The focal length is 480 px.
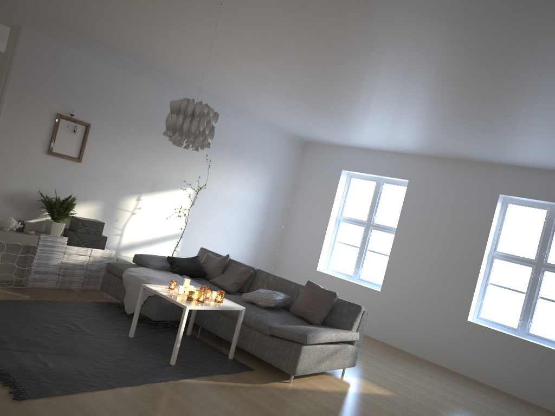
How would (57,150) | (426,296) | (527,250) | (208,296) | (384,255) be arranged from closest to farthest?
1. (208,296)
2. (57,150)
3. (527,250)
4. (426,296)
5. (384,255)

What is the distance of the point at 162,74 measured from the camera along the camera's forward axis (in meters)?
6.08

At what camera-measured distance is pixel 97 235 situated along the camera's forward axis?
5669mm

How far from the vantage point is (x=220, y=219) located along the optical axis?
24.3 feet

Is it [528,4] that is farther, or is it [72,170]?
[72,170]

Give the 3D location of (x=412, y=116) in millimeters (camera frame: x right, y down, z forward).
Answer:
(1430, -1052, 5082)

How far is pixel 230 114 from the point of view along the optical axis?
7.13 meters

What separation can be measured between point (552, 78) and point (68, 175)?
4865mm

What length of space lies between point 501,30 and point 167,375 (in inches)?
130

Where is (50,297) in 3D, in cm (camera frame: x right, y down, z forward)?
(-238, 85, 503)

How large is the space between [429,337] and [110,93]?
520 cm

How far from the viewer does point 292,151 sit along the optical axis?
837cm

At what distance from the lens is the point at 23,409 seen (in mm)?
2730

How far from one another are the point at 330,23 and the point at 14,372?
3138mm

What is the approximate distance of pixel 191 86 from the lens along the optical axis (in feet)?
20.8

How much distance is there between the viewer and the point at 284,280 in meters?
5.49

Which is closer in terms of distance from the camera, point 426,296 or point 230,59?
point 230,59

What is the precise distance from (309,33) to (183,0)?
3.14 feet

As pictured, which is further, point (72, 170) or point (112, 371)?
point (72, 170)

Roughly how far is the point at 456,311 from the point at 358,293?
1.50m

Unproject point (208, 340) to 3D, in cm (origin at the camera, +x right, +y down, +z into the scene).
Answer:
(-71, 128, 492)

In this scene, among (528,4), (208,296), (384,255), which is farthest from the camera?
(384,255)

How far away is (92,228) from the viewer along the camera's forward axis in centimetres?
566
